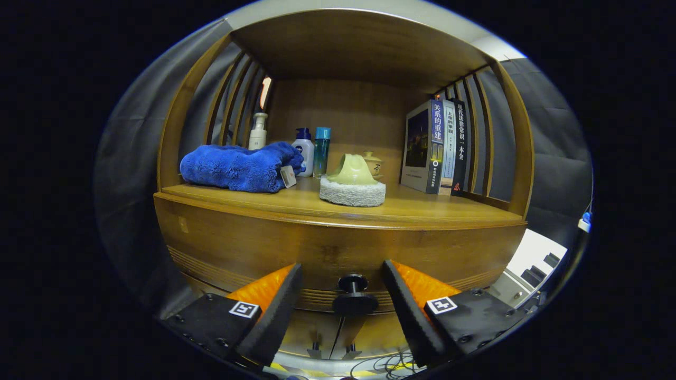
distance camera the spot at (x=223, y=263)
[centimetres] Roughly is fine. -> About 14 centimetres.
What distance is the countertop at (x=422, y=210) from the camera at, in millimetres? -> Its depth is about 177 millimetres.
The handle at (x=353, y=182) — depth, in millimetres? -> That's 177 millimetres.
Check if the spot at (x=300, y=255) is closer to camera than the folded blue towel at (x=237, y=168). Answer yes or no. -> Yes.
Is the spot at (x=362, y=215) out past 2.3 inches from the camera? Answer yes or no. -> Yes.
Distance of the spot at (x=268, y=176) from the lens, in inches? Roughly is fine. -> Maybe 7 inches.
